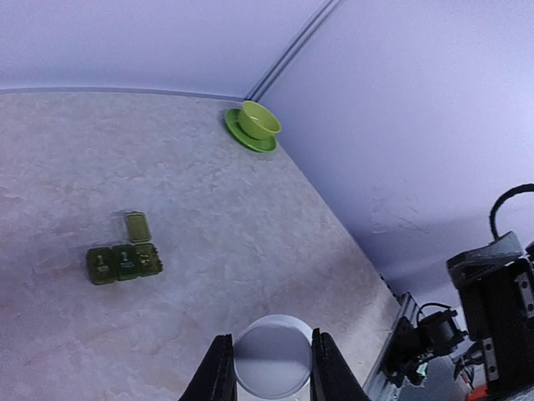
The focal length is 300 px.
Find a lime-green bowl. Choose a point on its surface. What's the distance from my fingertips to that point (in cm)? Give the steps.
Where the fingertips would meet: pixel (271, 347), depth: about 9.4 cm
Lime-green bowl: pixel (259, 127), depth: about 65.4 cm
Forward = object depth - fingertip depth = 65.4 - 9.4 = 56.0 cm
Right of the fingertips: about -2.1 cm
Down from the fingertips: about -21.7 cm
Straight-line distance = sqrt(forward^2 + right^2 + down^2) = sqrt(56.0^2 + (-2.1)^2 + (-21.7)^2) = 60.1 cm
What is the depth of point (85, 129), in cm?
40.1
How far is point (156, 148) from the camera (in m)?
0.482
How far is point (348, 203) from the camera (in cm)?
79.4
